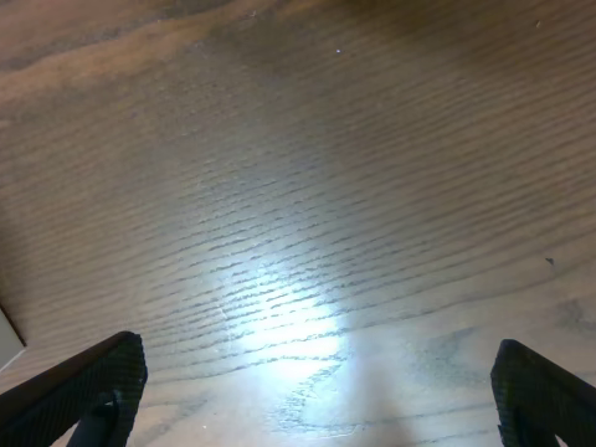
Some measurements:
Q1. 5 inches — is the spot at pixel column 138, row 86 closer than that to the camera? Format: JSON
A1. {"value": false}

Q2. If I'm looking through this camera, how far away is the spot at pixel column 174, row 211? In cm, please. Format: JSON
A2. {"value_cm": 20.8}

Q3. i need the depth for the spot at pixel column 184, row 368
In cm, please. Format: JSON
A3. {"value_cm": 23.9}

